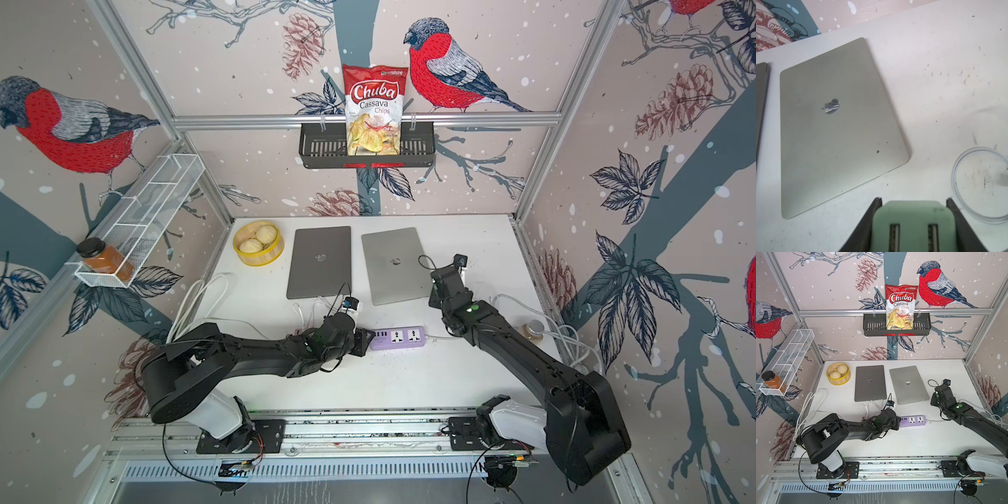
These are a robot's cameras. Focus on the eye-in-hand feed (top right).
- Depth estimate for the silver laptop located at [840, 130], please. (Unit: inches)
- Approximately 11.1 inches.
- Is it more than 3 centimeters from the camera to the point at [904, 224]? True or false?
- True.
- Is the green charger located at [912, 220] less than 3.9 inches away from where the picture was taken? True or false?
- True.
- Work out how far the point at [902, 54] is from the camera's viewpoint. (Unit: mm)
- The camera is 324 millimeters from the point at [902, 54].
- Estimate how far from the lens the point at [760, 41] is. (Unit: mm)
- Its depth is about 486 millimeters.
